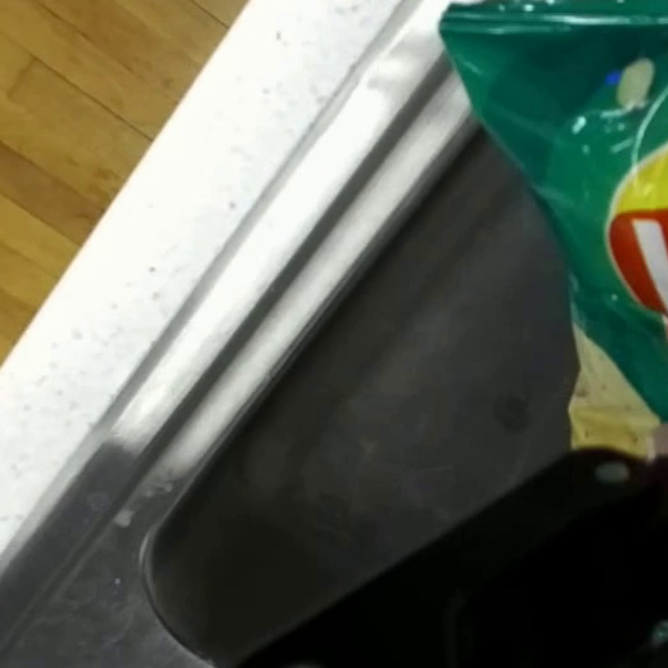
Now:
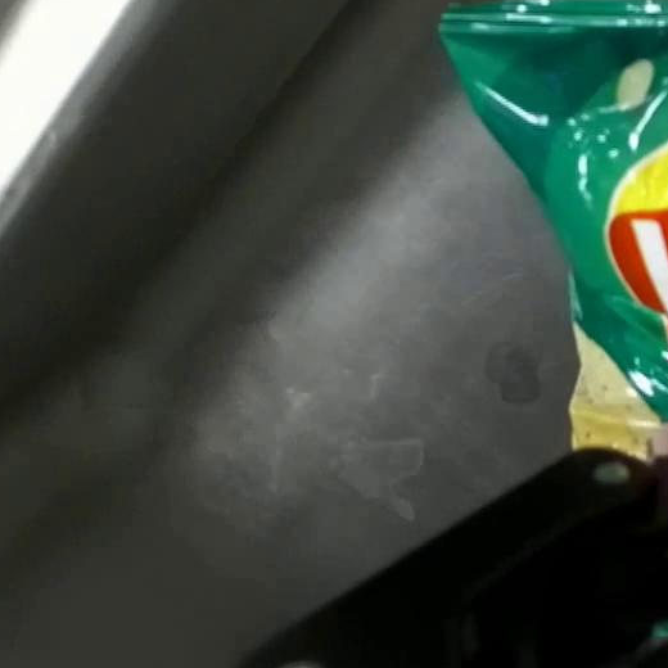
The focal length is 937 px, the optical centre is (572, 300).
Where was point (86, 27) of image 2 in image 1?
[342, 265]
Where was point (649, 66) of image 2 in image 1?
moved
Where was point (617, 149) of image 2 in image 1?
moved
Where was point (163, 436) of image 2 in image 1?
[281, 483]
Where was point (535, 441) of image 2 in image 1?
[536, 453]
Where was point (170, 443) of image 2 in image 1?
[285, 488]
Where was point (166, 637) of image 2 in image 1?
[307, 613]
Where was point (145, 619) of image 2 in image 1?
[292, 603]
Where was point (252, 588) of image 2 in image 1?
[345, 581]
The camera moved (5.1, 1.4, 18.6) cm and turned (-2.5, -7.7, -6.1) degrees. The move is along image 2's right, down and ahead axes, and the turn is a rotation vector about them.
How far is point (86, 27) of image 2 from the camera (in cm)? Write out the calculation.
In image 1: (342, 265)
Lens distortion: small
Without the rotation = (342, 265) rotated by (2.5, 7.7, 6.1) degrees = (478, 208)
Shift in x = 478 − 86 = 392 px
Pixels from centre = 478 − 572 = -94 px
Depth = (focal length × move right − pixels from centre × move ahead) ÷ shift = (937 × 5.1 − (-94) × 18.6) ÷ 392 = (4778.7 − (-1748.4)) ÷ 392 = 6527.1 ÷ 392 = 16.7 cm
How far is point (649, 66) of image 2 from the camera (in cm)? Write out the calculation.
In image 1: it moved, so can't triangulate
Estimated depth ≈ 14.8 cm
